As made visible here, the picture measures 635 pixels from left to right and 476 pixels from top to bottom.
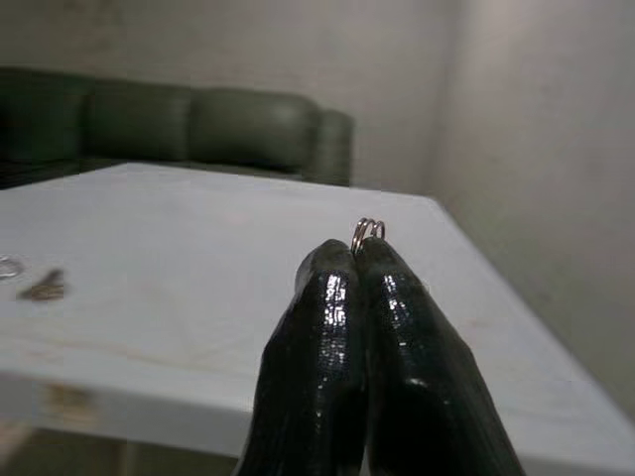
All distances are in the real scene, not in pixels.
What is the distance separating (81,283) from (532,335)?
15.77 inches

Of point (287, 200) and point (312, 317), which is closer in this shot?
point (312, 317)

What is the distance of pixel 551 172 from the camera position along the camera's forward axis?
2.472 feet

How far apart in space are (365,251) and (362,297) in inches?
0.70

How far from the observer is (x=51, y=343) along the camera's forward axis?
0.269 m

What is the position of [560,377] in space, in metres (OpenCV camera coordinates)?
(0.181, 0.109, 0.303)

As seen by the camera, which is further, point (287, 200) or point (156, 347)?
point (287, 200)

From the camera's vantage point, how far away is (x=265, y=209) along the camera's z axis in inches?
28.26

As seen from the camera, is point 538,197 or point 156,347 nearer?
point 156,347

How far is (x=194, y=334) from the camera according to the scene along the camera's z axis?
300 millimetres

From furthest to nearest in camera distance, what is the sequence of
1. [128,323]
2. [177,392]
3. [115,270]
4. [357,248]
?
[115,270]
[128,323]
[177,392]
[357,248]

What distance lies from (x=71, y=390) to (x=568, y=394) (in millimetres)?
332

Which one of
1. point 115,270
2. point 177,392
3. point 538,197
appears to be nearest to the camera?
point 177,392

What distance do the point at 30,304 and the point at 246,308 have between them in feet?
0.541

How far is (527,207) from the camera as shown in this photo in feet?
2.595

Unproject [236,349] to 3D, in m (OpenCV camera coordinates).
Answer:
(-0.058, 0.083, 0.287)

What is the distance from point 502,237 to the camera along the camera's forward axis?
0.863 meters

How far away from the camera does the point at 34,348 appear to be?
0.262m

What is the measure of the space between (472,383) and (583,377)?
31.6cm

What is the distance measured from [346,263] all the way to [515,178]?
871mm

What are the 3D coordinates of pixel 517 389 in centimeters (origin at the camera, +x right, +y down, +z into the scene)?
(13.9, 11.0, 28.2)

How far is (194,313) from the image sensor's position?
0.328 m

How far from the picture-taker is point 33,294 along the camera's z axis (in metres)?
0.327
